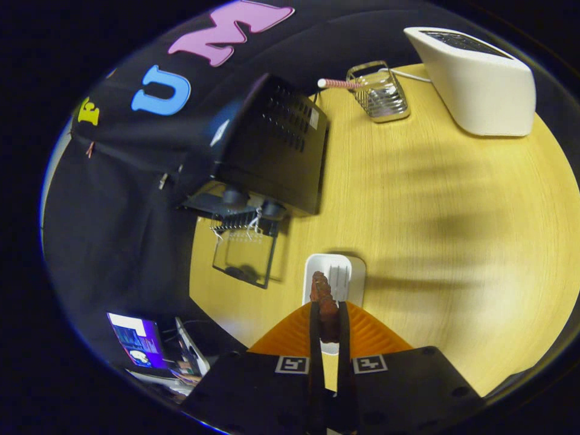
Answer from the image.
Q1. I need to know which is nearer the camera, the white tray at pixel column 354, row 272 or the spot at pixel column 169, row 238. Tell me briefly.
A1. the white tray at pixel column 354, row 272

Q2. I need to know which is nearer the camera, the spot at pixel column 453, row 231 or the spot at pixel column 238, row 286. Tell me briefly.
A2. The spot at pixel column 453, row 231 is closest.

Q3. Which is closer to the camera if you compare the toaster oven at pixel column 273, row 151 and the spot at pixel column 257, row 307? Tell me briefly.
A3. The toaster oven at pixel column 273, row 151, it seems.

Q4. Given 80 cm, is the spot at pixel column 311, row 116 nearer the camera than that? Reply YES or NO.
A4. YES.

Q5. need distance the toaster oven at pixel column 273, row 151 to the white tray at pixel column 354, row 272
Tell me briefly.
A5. Straight line: 21.5 cm.

